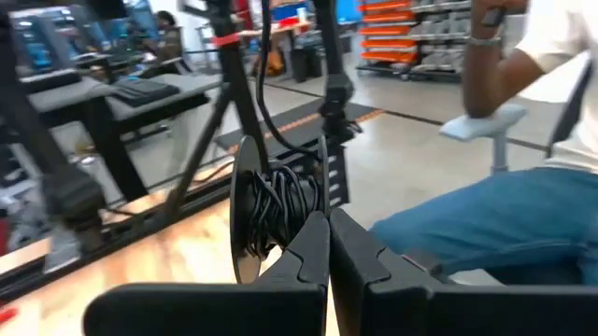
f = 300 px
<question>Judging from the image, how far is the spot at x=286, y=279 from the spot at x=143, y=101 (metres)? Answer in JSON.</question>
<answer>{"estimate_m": 1.07}</answer>
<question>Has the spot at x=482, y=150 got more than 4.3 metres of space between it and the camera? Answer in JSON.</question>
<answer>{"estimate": false}</answer>
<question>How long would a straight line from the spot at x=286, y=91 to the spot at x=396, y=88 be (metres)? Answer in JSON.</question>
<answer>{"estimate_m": 1.62}</answer>
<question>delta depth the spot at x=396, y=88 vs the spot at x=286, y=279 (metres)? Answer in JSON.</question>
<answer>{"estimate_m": 3.59}</answer>
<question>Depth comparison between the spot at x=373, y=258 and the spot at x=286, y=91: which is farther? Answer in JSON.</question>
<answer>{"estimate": "spot at x=286, y=91"}</answer>
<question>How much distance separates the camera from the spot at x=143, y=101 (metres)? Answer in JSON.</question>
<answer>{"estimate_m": 0.97}</answer>
